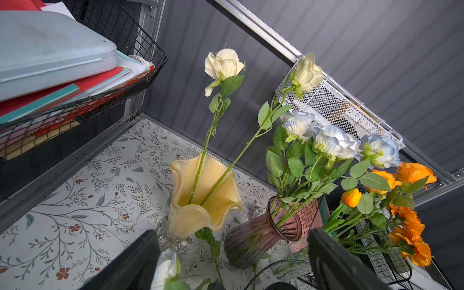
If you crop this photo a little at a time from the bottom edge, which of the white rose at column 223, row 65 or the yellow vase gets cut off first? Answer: the yellow vase
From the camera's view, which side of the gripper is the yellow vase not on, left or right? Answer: right
